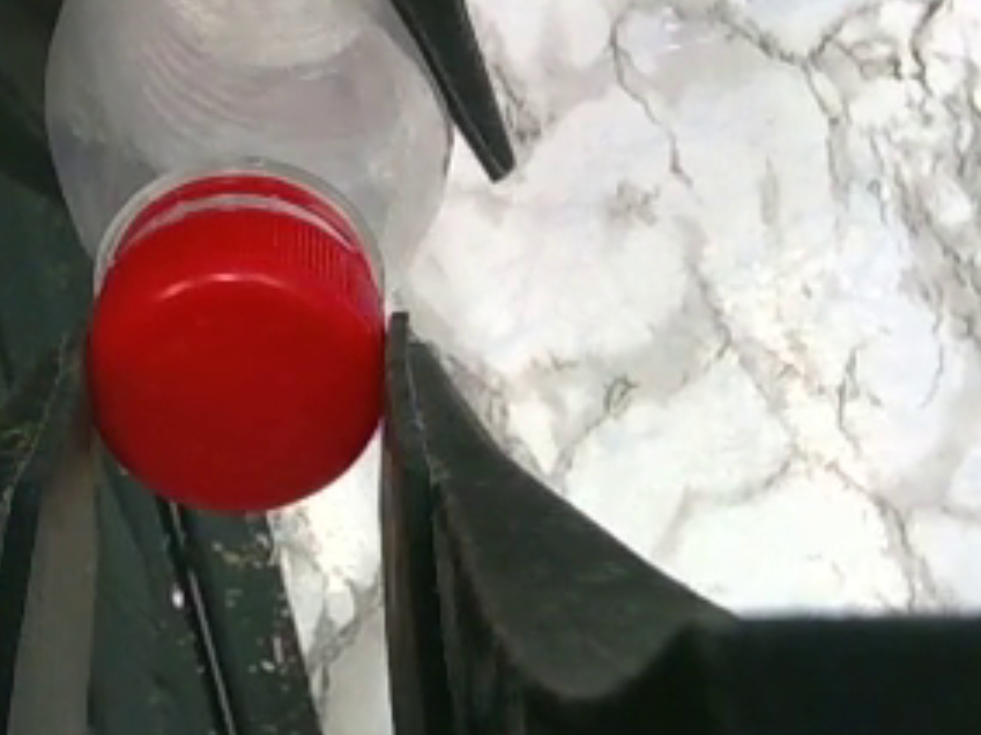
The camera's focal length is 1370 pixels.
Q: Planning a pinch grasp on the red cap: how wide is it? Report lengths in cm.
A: 2.9 cm
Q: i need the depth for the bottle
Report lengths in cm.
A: 16.8 cm
